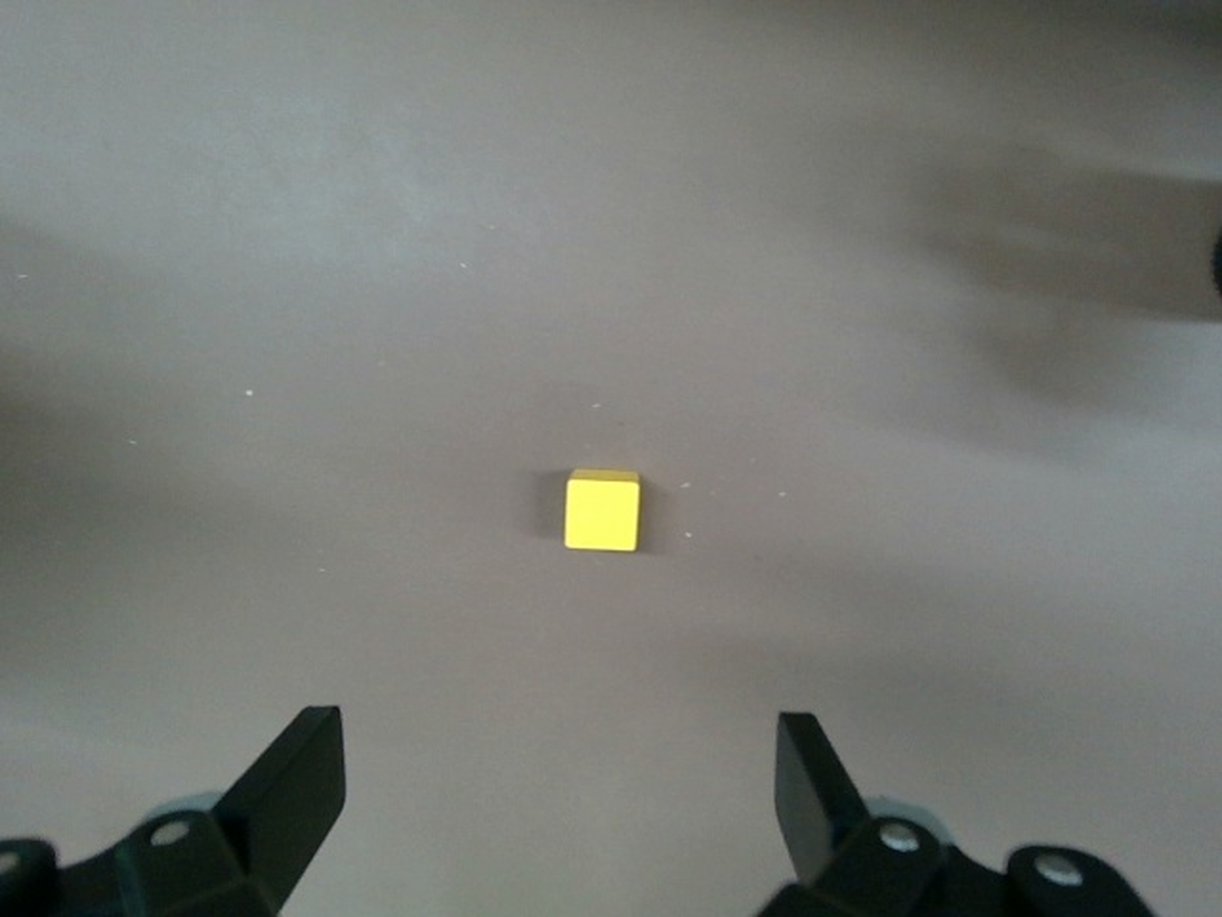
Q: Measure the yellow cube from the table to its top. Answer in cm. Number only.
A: 4.8
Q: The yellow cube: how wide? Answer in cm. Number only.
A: 4.9
